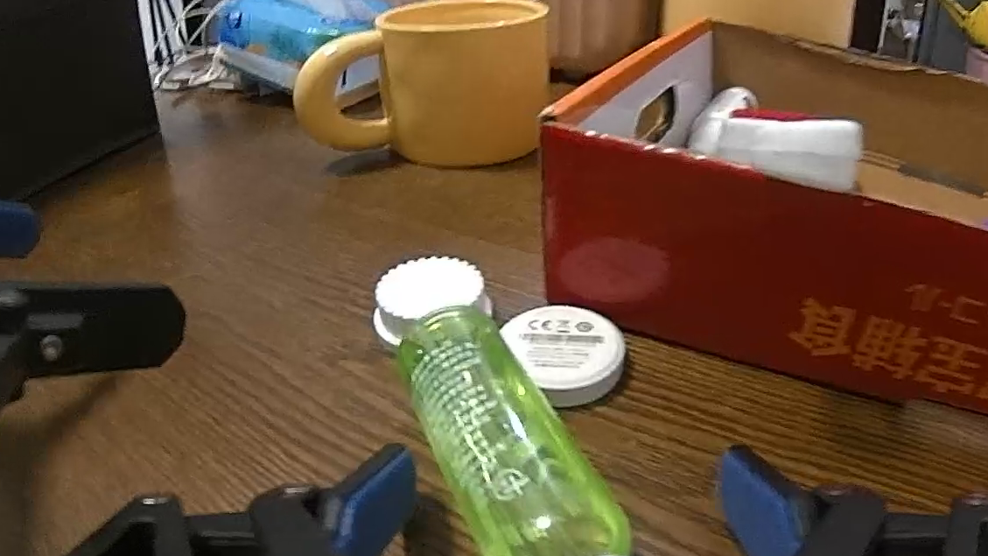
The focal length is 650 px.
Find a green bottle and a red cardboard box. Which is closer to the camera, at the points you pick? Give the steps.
Green bottle: at (550, 530), depth ≈ 12.6 cm
Red cardboard box: at (881, 289), depth ≈ 17.5 cm
Depths: 12.6 < 17.5
Closer to the camera: green bottle
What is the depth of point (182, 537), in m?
0.071
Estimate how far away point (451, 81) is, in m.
0.314
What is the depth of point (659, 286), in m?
0.211
